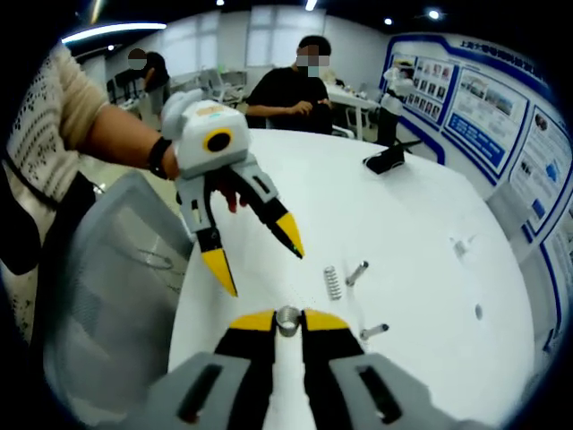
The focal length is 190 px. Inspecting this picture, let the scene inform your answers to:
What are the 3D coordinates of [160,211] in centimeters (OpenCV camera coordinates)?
(-19.2, -1.4, 23.4)

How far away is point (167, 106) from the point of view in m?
0.12

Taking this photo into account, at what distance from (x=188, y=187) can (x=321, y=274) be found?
220 mm

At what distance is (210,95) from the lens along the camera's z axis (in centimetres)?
226.7

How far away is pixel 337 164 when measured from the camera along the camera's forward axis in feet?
1.67

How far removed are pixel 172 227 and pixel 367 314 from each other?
1.071ft

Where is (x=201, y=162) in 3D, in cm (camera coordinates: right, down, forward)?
(-8.3, -5.6, 15.9)

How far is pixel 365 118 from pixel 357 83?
2.27 meters

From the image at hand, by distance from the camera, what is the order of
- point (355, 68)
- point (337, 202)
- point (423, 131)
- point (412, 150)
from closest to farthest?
point (337, 202)
point (423, 131)
point (412, 150)
point (355, 68)

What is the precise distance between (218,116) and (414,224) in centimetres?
44.5

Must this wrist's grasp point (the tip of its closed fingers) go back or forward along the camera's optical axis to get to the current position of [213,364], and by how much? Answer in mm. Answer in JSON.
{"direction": "back", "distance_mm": 79}

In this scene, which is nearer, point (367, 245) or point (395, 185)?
point (367, 245)

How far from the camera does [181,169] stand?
0.501 ft

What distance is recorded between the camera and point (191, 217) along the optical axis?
16.1 centimetres

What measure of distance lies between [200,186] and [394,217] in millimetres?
394

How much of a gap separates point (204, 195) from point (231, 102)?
2612 millimetres

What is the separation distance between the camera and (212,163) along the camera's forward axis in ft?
0.56

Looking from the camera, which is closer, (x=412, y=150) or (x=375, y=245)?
(x=375, y=245)

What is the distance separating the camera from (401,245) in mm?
332

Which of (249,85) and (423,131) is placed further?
(249,85)

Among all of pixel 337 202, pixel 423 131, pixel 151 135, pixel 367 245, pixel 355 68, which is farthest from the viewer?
pixel 355 68

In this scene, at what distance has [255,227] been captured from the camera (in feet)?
1.08

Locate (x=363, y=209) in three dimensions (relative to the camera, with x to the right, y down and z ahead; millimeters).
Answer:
(163, -27, 391)

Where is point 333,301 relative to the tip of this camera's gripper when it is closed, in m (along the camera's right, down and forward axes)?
(0.059, 0.054, 0.125)

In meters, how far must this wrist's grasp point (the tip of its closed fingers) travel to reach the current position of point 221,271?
0.07

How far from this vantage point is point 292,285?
26.3 centimetres

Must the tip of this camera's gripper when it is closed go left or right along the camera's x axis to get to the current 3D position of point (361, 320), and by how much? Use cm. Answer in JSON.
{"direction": "right", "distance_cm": 9.9}
